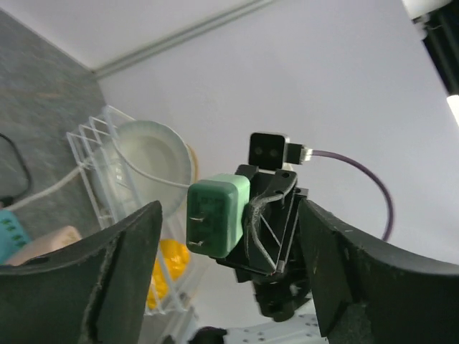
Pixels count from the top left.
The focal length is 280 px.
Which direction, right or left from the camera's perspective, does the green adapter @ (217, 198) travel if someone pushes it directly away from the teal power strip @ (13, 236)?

Right.

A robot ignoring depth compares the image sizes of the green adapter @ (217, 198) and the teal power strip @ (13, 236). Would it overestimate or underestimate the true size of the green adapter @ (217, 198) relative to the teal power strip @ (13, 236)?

Overestimate.

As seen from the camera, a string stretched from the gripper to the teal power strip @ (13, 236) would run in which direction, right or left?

Left.

